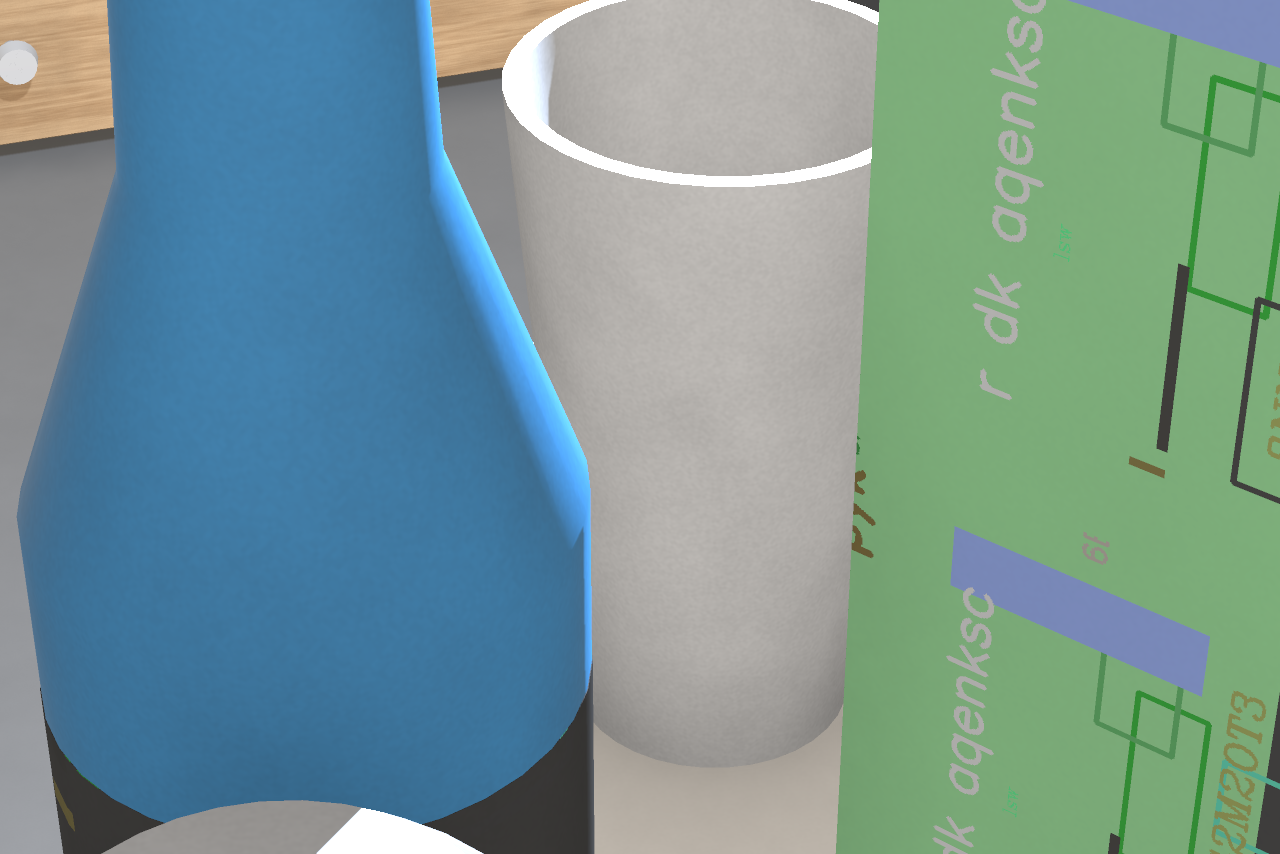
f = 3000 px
Tell me how far into the scene the cup near (704, 347) sits, measured from the camera. A rough figure will do.
Answer:
436 mm
Give the 3D distance separating the cup near (704, 347) and pixel (1183, 459). A rough figure will do.
Answer:
159 mm
Pixel (102, 38) and pixel (351, 319): distance? A rough figure will do.
Answer:
1650 mm
how far away is pixel (351, 319) from the camera in this shot
A rough figure will do.
Answer:
284 mm
How far away does pixel (834, 606) sit from the point where this was shot? A rough figure will do.
Answer:
479 mm
Give the depth of pixel (1183, 459) relative to the camera. A rough figure will do.
Answer:
282 mm
